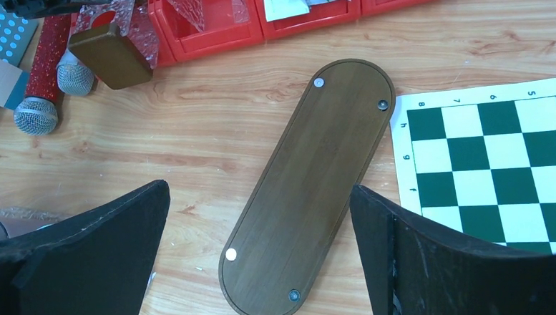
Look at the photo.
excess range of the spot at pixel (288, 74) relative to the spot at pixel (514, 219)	0.085 meters
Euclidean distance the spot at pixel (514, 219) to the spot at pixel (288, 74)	0.293 meters
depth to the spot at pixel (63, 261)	0.073 meters
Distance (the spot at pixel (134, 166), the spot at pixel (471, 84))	0.429 meters
